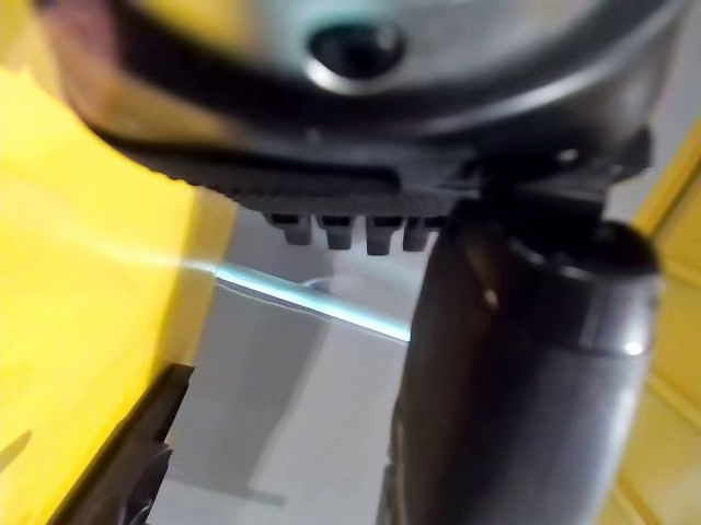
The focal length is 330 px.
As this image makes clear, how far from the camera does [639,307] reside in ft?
0.150

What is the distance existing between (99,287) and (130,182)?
0.076m

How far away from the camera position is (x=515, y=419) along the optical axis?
52 mm

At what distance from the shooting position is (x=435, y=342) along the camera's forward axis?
0.211ft

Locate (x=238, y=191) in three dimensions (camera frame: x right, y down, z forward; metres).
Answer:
(-0.024, -0.017, 0.062)

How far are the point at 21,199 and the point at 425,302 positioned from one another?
0.172 metres

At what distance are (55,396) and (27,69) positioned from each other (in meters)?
0.197

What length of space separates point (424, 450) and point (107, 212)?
0.228m

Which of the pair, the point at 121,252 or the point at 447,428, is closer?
the point at 447,428

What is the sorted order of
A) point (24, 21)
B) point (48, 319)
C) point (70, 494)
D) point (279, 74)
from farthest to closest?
point (70, 494), point (48, 319), point (24, 21), point (279, 74)

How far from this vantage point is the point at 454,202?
0.204 ft

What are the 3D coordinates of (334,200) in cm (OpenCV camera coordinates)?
(-0.6, -1.6, 6.5)

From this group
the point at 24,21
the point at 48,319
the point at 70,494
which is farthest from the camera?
the point at 70,494

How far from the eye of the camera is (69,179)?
0.517 ft

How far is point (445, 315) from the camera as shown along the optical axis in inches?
2.43

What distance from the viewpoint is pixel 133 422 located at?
0.354 m

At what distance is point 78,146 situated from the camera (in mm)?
154

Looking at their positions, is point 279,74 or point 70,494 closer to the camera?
point 279,74

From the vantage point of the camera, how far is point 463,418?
0.058 m

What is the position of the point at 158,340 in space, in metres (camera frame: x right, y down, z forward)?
(-0.244, 0.071, 0.386)

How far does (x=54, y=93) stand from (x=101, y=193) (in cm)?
7.0

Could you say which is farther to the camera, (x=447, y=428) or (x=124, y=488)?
(x=124, y=488)

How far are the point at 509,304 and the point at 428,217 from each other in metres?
0.037
